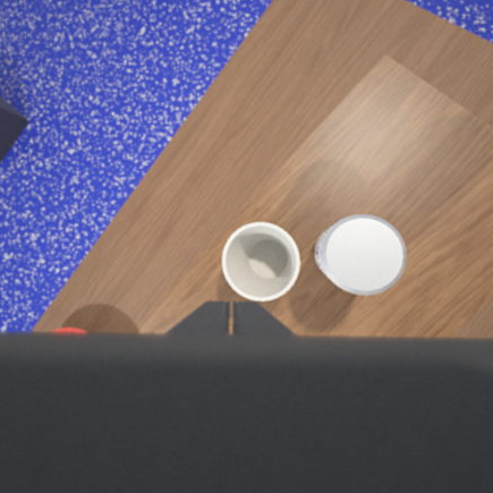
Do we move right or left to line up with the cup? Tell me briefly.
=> Right, judging by the image.
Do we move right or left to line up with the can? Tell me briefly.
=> Right, judging by the image.
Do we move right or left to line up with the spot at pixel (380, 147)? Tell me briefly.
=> Right, judging by the image.
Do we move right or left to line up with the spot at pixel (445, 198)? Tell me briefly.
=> Right, judging by the image.
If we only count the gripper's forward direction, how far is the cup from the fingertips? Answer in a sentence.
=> That'd be 0.271 metres.
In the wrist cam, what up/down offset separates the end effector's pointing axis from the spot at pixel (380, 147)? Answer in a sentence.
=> Shift 0.055 metres up to line up.
